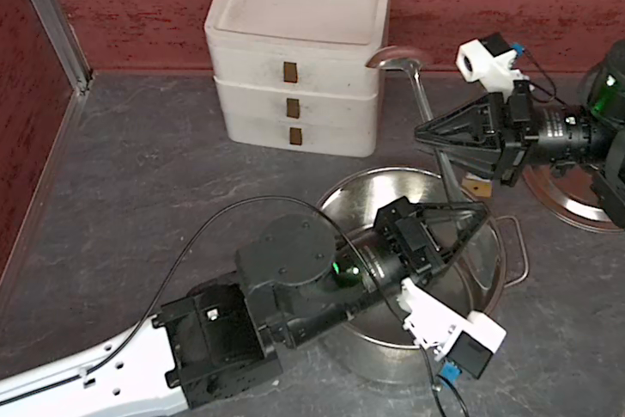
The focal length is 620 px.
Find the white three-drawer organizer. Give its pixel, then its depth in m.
(294, 38), 0.936 m
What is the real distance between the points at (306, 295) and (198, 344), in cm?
10.7
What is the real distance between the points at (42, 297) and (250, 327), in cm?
60.3
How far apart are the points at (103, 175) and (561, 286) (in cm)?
78.1
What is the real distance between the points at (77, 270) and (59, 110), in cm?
37.9
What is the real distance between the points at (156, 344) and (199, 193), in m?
0.609
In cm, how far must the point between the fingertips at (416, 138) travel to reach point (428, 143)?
1.7
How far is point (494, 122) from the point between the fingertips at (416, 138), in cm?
7.3
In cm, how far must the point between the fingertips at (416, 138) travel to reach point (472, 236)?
10.7
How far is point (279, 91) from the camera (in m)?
1.002
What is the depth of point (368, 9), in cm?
99.2
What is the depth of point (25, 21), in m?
1.081
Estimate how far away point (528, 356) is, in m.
0.886
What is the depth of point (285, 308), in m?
0.445
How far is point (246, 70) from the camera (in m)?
0.985
